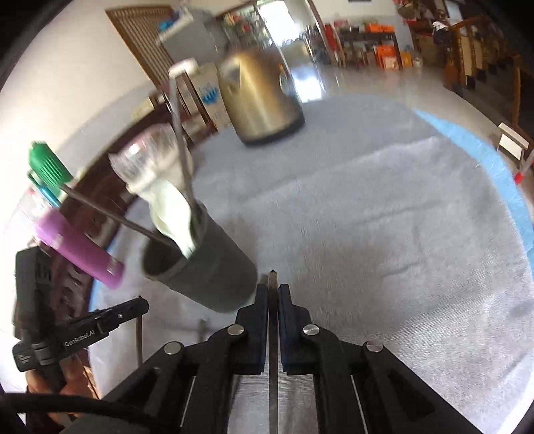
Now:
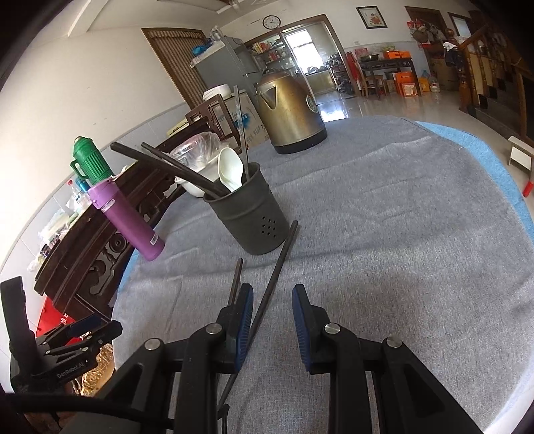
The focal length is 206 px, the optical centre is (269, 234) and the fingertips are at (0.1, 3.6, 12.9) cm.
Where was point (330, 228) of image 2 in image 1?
[310, 285]
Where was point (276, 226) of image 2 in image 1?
[239, 283]
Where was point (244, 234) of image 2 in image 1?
[200, 296]
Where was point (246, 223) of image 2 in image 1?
[200, 286]
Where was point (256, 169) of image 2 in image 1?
[205, 216]
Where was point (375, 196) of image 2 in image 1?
[372, 233]
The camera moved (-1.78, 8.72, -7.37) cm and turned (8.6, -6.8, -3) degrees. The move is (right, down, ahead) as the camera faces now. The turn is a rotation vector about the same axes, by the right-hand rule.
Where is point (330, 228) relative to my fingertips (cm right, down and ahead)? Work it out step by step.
Same point in image 1: (310, 285)
Lens distortion: small
With the camera's turn undone = (310, 285) rotated by (-8.6, 6.8, 3) degrees = (335, 325)
Parallax in y = 325 - 228 = 97 px
Pixels from centre = 325 - 234 = 91 px
Depth = (focal length · move down - pixels from centre · move ahead) / parallax = (206 · 8.72 - 91 · (-7.37)) / 97 = (1796.32 - (-670.67)) / 97 = 2466.99 / 97 = 25.4 cm
Right of the camera ≈ 7.7 cm
Down from the camera ≈ -0.8 cm
From the fingertips = (right, down, depth) - fingertips = (7.7, -0.8, 25.4) - (0.1, 3.6, 12.9) = (7.6, -4.4, 12.5) cm
Between the fingers? no
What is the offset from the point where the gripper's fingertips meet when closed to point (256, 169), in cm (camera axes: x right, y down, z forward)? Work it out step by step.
Same point in image 1: (205, 216)
Lens distortion: small
With the camera's turn undone = (205, 216) rotated by (-8.6, 6.8, 3) degrees = (231, 244)
Parallax in y = 244 - 169 = 75 px
Pixels from centre = 244 - 234 = 10 px
Depth = (focal length · move down - pixels from centre · move ahead) / parallax = (206 · 8.72 - 10 · (-7.37)) / 75 = (1796.32 - (-73.7)) / 75 = 1870.02 / 75 = 24.9 cm
Right of the camera ≈ -1.7 cm
Down from the camera ≈ -8.2 cm
From the fingertips = (right, down, depth) - fingertips = (-1.7, -8.2, 24.9) - (0.1, 3.6, 12.9) = (-1.8, -11.8, 12.0) cm
Between the fingers? no
